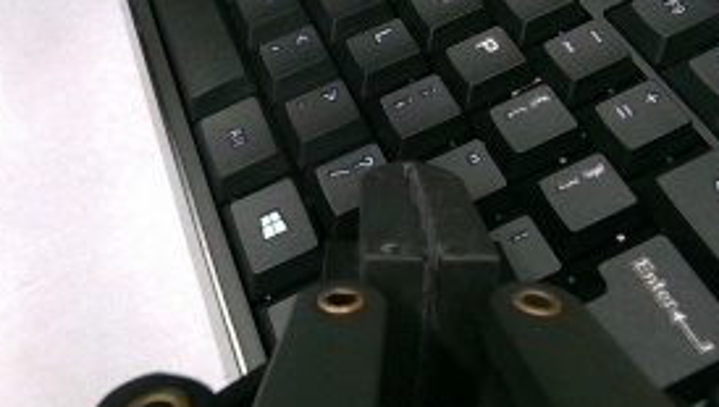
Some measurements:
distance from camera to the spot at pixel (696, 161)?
approximately 10.8 cm
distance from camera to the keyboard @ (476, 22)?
approximately 13.2 cm
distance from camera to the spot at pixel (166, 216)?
approximately 14.1 cm
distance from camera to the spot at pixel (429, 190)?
approximately 8.3 cm
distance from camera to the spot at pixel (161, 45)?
approximately 14.7 cm
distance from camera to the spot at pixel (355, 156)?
approximately 12.0 cm
